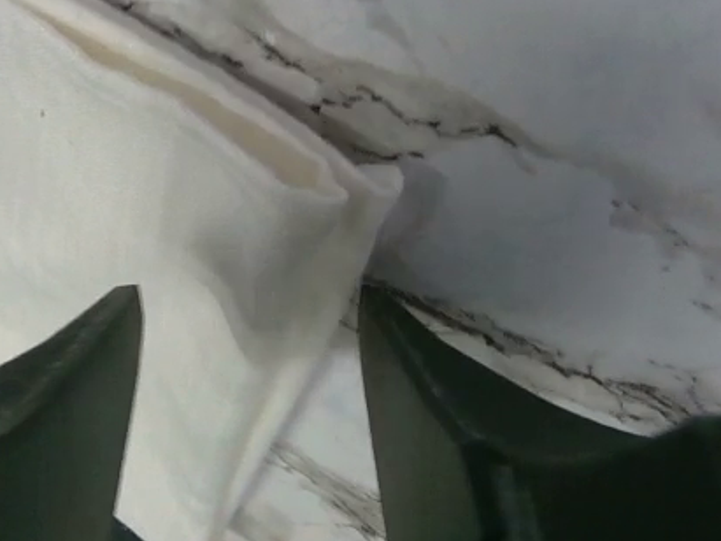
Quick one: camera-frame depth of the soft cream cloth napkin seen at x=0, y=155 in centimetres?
18.5 cm
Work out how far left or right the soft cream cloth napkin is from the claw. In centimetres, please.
Left by 6.8 cm
